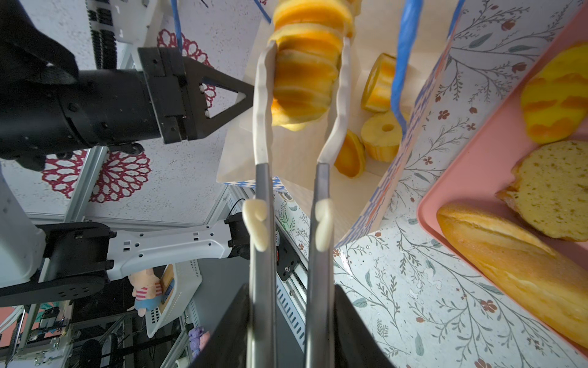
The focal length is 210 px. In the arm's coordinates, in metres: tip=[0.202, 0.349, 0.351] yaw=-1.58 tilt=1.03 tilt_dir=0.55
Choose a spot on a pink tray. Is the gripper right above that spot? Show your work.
Pink tray: at (478, 174)
Spot straight below the gripper: (425, 269)
Error right in the image ≈ 0.096 m
Error up in the image ≈ 0.127 m
Image right, in the arm's axes = (cos(yaw), sin(yaw)) = (cos(-1.58), sin(-1.58)) = (-0.009, -1.000)
Image up, in the arm's axes = (-sin(yaw), cos(yaw)) = (1.000, -0.009)
Move = error right · image right + error up · image up = 0.096 · (-0.009, -1.000) + 0.127 · (1.000, -0.009) = (0.126, -0.097) m
Goal = tip + move = (0.202, 0.349) + (0.126, -0.097) = (0.328, 0.252) m
Length of the move = √(0.126² + (-0.097)²) = 0.159 m
Lined up (within 0.02 m)? 0.159 ≥ 0.02, so no
